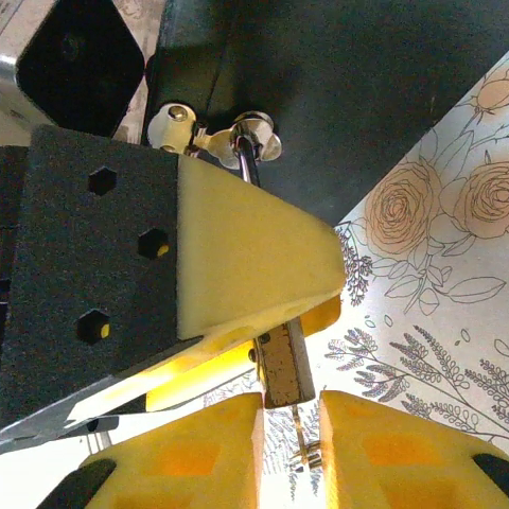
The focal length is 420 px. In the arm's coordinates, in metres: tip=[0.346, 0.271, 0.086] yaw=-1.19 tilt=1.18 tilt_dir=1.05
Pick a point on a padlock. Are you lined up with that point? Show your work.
Padlock: at (285, 366)
Spot straight below the gripper: (291, 411)
Offset right in the picture ≈ 0.008 m
Offset up in the picture ≈ 0.009 m
Picture right, in the arm's axes = (cos(yaw), sin(yaw)) = (cos(-1.19), sin(-1.19)) = (0.372, -0.928)
Picture up, in the arm's axes = (-sin(yaw), cos(yaw)) = (0.928, 0.372)
Move = offset right × picture right + offset up × picture up = 0.008 × (0.372, -0.928) + 0.009 × (0.928, 0.372) = (0.011, -0.004) m
Goal = tip + move = (0.346, 0.271) + (0.011, -0.004) = (0.357, 0.267) m
Distance to move = √(0.011² + (-0.004)²) = 0.012 m
Lined up (within 0.02 m)? 0.012 < 0.02, so yes
